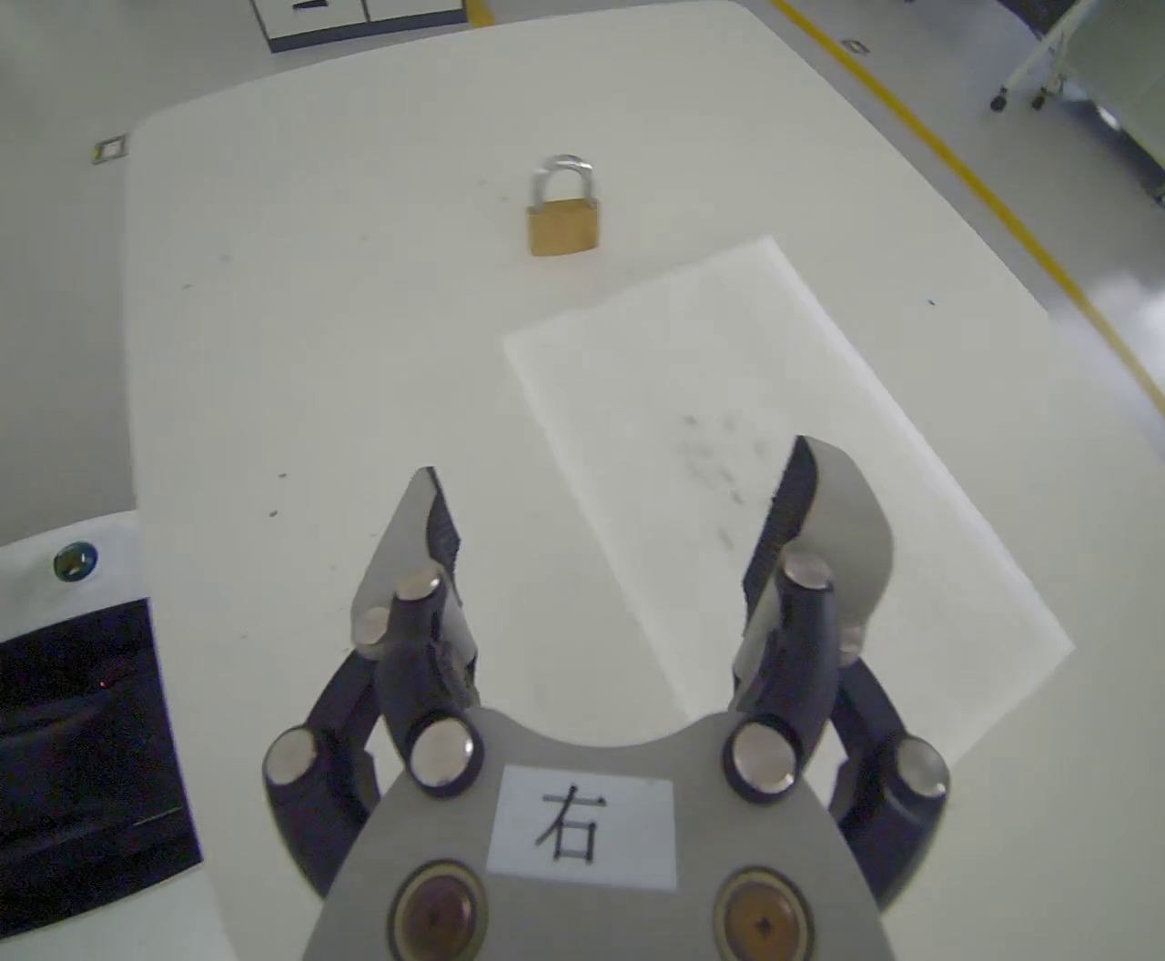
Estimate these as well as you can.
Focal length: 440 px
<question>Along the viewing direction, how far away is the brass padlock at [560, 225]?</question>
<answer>26.7 cm, roughly.</answer>
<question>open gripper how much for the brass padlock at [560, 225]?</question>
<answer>Looks like 4.1 cm.</answer>
